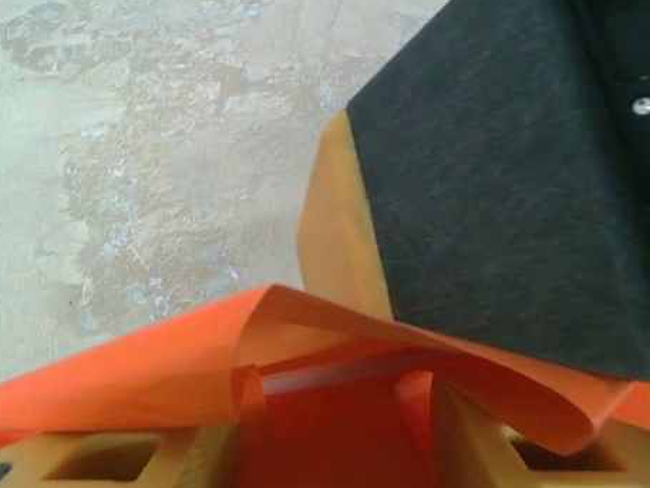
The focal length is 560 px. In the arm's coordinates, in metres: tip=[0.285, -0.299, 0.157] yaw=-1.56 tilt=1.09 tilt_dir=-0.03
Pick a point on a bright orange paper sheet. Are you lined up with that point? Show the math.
Bright orange paper sheet: at (187, 356)
Where the gripper would land if it went straight down: (330, 397)
Offset right in the image: about -0.019 m
Offset up in the image: about -0.005 m (as if seen from straight overhead; perspective puts the point's pixel above the landing spot)
Image right, in the arm's axes = (cos(yaw), sin(yaw)) = (cos(-1.56), sin(-1.56)) = (0.011, -1.000)
Image up, in the arm's axes = (-sin(yaw), cos(yaw)) = (1.000, 0.011)
Move = offset right * image right + offset up * image up = -0.019 * (0.011, -1.000) + (-0.005) * (1.000, 0.011) = (-0.005, 0.019) m
New position = tip + move = (0.285, -0.299) + (-0.005, 0.019) = (0.280, -0.280) m
Length of the move = sqrt((-0.005)^2 + 0.019^2) = 0.01965 m
Lined up (within 0.02 m)? 0.01965 < 0.02, so yes
